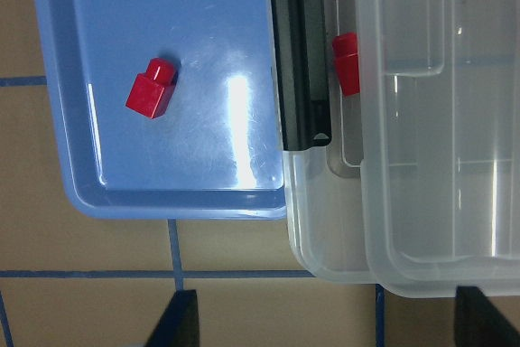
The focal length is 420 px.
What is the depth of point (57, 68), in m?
0.42
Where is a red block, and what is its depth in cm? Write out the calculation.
Location: (153, 88)
Opposite edges: (142, 114), (164, 59)
Size in the image = √((164 - 142)² + (114 - 59)²) = 59 px
Real size ≈ 6.0 cm
Depth = focal length · real size / size in the image = 420 · 6.0 / 59 = 42.7 cm
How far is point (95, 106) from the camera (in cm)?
45.9
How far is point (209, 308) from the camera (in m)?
0.51
